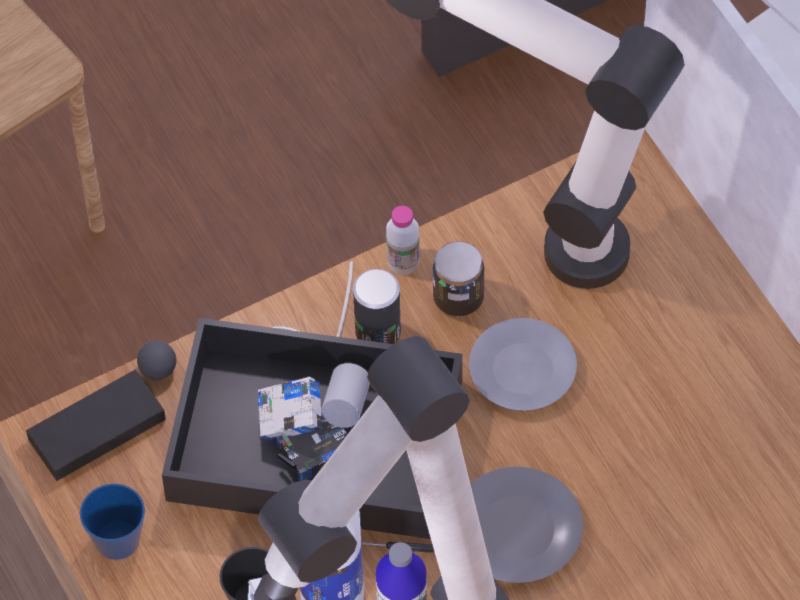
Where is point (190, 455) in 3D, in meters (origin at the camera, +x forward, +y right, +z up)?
(4.655, -0.296, -0.220)

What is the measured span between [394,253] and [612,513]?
1.661 feet

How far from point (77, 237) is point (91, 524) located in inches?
54.34

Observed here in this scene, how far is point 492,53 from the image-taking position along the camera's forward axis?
607.0 centimetres

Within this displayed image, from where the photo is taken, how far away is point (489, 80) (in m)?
6.04

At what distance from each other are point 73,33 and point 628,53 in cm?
196.7

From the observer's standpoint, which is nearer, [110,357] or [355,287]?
[355,287]

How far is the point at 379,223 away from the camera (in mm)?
5875

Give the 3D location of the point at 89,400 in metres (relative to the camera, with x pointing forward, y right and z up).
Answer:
(4.675, -0.441, -0.143)

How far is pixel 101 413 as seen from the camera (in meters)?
4.66

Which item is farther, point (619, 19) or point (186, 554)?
point (619, 19)

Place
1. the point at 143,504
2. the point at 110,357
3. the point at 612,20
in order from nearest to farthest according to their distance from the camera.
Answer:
the point at 143,504, the point at 110,357, the point at 612,20

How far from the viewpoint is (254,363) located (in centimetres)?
473.4

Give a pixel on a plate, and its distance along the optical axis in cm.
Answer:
(526, 523), 458.8 cm

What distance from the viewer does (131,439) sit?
467.4 cm

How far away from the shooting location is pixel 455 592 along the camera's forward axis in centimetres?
427.8

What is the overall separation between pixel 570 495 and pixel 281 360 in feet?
1.54

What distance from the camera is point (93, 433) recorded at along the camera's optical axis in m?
4.65
